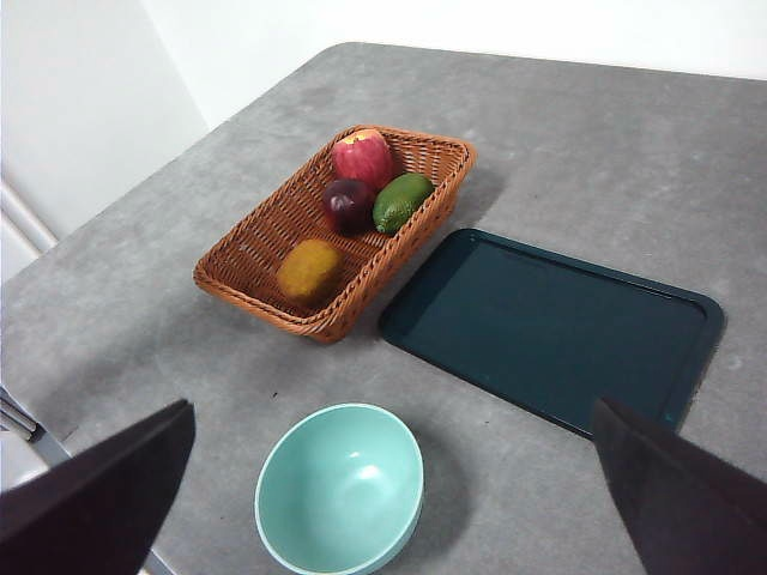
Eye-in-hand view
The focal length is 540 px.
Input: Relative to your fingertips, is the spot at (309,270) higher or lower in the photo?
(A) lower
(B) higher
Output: B
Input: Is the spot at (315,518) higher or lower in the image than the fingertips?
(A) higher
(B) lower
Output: B
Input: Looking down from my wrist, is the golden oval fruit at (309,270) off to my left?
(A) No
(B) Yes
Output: B
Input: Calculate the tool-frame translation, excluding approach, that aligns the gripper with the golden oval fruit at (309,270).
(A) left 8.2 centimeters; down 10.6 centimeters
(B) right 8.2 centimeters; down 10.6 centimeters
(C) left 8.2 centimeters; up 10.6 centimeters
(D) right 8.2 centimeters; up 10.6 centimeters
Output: A
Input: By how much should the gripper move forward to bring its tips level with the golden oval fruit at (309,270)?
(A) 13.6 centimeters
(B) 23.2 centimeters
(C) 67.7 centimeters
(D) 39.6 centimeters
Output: D
